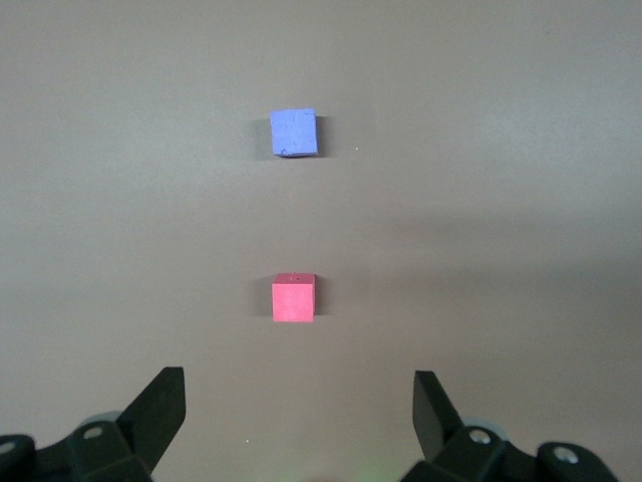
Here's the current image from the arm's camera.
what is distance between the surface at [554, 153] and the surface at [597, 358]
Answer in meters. It comes to 0.352 m.
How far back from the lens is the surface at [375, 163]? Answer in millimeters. It's 596 mm away.
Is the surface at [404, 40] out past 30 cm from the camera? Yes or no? yes
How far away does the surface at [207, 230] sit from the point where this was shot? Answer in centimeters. Roughly 61.8 cm from the viewpoint.
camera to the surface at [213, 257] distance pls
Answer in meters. That's 0.625 m.
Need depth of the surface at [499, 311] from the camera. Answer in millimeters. 634 mm, roughly.
